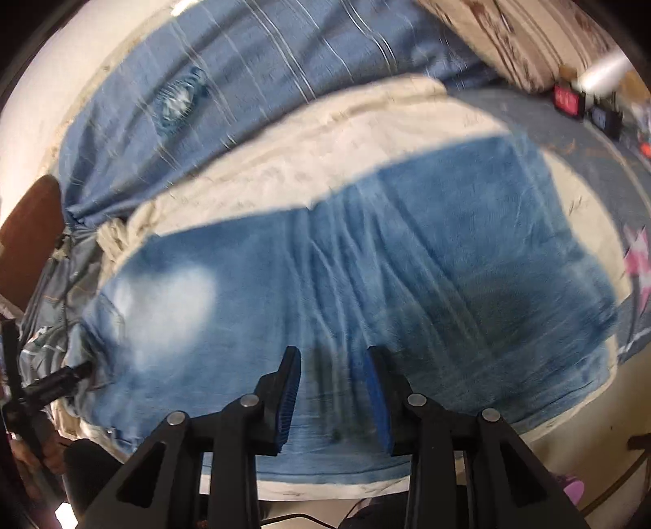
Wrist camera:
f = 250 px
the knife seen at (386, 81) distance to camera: knife not found
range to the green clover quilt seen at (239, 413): not visible
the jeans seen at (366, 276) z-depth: 0.14 m
